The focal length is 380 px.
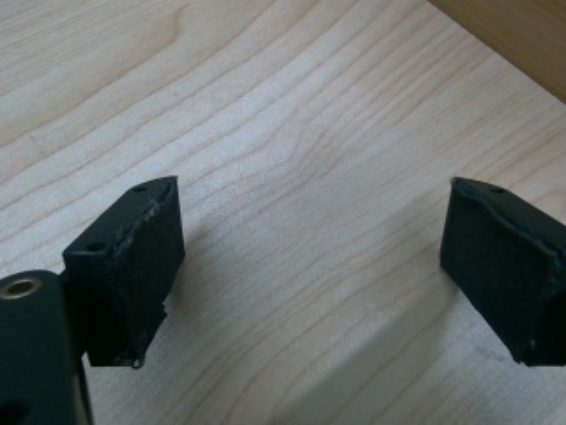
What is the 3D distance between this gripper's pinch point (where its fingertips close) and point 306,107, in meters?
0.04

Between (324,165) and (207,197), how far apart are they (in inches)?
1.38

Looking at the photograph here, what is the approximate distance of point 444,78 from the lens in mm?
126

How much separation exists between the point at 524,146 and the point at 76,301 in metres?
0.13

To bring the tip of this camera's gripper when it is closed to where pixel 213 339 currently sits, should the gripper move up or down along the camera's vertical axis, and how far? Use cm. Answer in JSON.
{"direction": "down", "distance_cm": 2.5}

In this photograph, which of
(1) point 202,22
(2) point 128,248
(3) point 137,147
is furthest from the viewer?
(1) point 202,22

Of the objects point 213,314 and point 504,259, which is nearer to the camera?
point 504,259

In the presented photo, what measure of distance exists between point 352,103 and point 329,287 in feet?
0.20

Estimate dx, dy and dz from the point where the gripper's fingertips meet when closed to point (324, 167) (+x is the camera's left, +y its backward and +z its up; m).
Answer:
(-0.001, 0.000, 0.020)

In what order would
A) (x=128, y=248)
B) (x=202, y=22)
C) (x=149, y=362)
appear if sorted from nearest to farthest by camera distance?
(x=128, y=248) → (x=149, y=362) → (x=202, y=22)

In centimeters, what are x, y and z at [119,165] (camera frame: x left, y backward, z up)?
(4.8, -11.2, 1.4)

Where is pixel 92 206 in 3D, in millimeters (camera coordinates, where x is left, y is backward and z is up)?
(53, -107, 2)

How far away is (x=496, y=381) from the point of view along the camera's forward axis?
0.298 ft

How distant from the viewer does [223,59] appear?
128 millimetres

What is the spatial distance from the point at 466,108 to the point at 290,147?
0.06m

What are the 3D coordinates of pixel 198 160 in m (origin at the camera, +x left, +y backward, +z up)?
(0.025, -0.113, 0.015)

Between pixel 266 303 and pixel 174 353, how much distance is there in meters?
0.03

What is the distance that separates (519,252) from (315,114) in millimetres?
71

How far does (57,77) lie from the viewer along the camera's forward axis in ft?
0.41

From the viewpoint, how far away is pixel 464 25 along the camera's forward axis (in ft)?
0.44

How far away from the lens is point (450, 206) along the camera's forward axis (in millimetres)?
89

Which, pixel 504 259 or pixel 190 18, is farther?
pixel 190 18

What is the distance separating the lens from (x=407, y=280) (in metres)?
0.10

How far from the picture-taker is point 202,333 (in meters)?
0.09

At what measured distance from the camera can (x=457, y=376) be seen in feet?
0.30

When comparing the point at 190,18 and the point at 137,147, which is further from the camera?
the point at 190,18

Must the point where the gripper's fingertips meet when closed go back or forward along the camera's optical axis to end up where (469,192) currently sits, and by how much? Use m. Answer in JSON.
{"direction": "back", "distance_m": 0.028}
